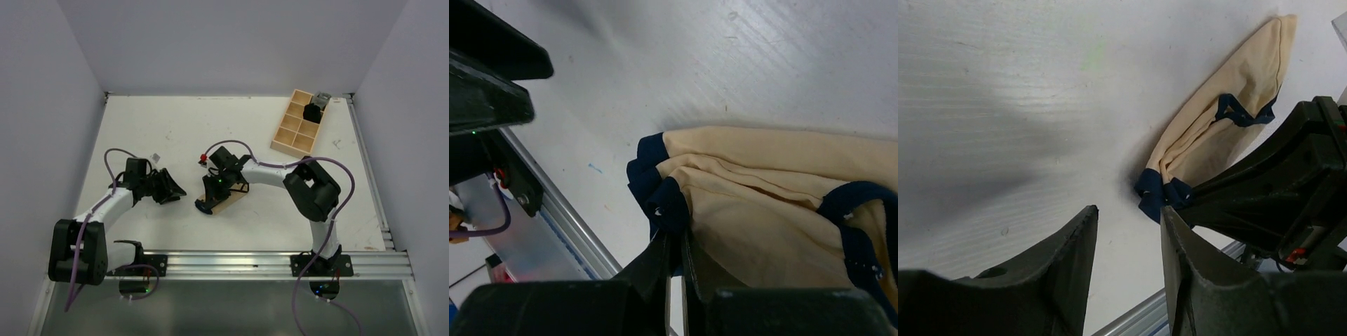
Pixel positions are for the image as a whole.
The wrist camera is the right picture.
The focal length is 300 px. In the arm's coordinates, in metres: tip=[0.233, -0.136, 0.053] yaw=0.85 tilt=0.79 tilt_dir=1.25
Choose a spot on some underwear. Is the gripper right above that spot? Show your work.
Underwear: pixel (1226, 126)
Where the gripper would land: (1078, 169)
Error right in the picture: about 0.130 m
Error up in the picture: about -0.007 m (measured in the arm's xy plane; from this camera angle, the point appears above the landing spot)
Picture right, in the arm's axes = (cos(yaw), sin(yaw)) = (cos(0.85), sin(0.85)) = (0.660, 0.751)
Picture up, in the arm's axes = (-sin(yaw), cos(yaw)) = (-0.751, 0.660)
Move = error right * picture right + error up * picture up = 0.130 * (0.660, 0.751) + (-0.007) * (-0.751, 0.660) = (0.091, 0.093) m
Goal = tip + move = (0.233, -0.136) + (0.091, 0.093) = (0.324, -0.043) m
Distance to move = sqrt(0.091^2 + 0.093^2) = 0.130 m
Lined up (within 0.02 m)? 0.130 >= 0.02, so no
